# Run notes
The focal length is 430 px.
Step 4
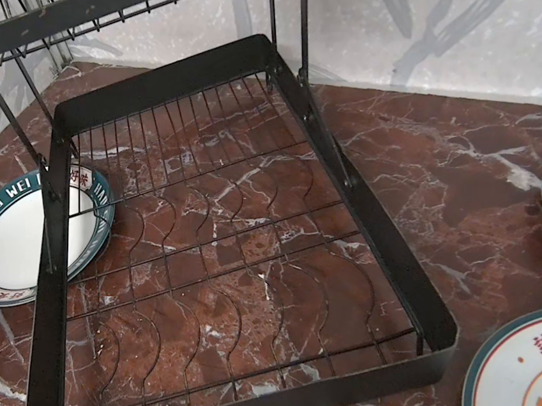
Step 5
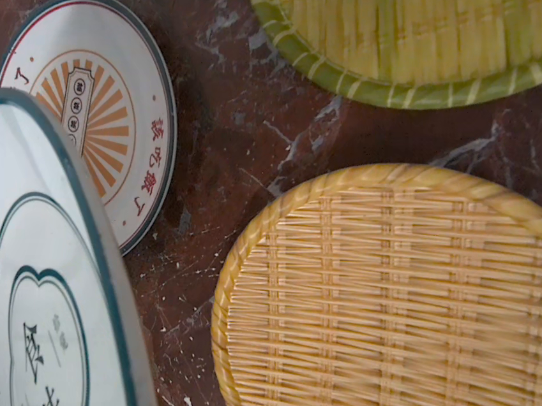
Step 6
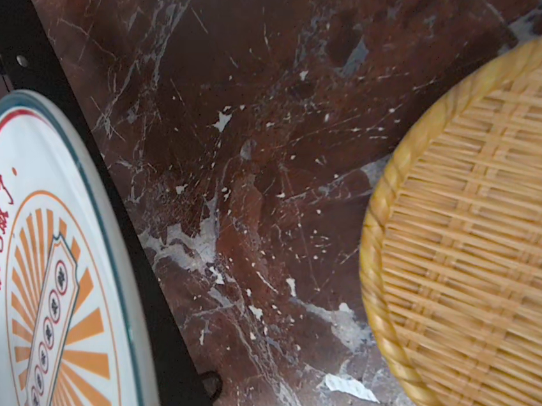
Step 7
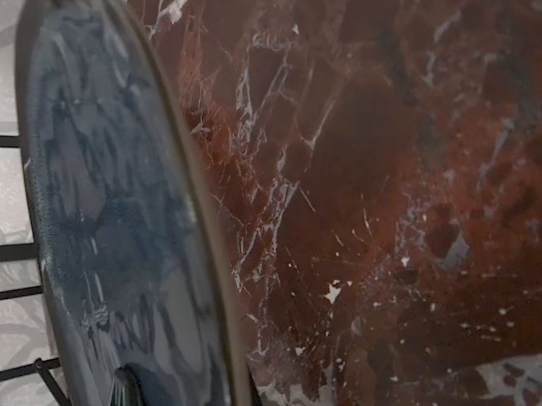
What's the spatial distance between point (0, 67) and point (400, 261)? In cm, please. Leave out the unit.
55.0

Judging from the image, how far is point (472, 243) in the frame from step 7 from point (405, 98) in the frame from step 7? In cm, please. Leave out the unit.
7.7

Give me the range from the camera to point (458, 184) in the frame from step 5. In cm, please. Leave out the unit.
21.1

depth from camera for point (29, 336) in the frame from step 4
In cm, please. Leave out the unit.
38.3

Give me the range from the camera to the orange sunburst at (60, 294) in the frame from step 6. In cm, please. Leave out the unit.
14.0

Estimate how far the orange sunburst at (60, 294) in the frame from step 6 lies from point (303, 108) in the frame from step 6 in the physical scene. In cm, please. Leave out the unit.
16.0

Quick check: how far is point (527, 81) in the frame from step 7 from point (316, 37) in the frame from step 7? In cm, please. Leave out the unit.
12.1

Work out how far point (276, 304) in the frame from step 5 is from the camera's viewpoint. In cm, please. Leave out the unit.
25.1

